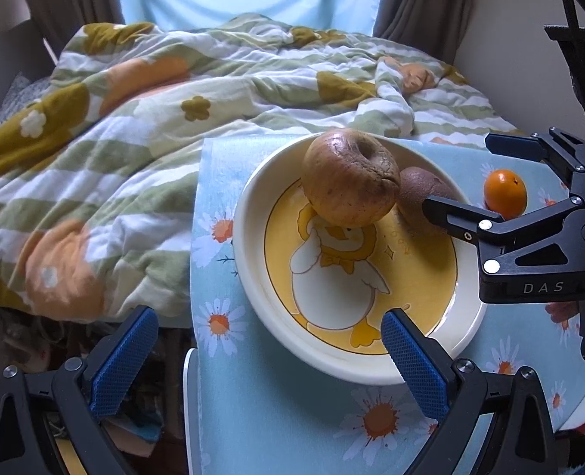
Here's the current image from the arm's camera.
Comparing pixel (369, 425) with pixel (219, 47), the object at greater depth is pixel (219, 47).
Comparing pixel (276, 10) with pixel (170, 350), the object at greater depth is pixel (276, 10).
Comparing pixel (225, 57) with pixel (363, 165), the object at greater depth is pixel (225, 57).
Along the camera's viewing axis, pixel (272, 99) is 567 mm out.
As the crow flies, pixel (272, 99) to pixel (170, 350) is 674 mm.
In the real scene, pixel (369, 425) and pixel (219, 47) are separated by 863 mm, point to point.
Pixel (363, 165) and pixel (225, 57) are 713 mm apart.
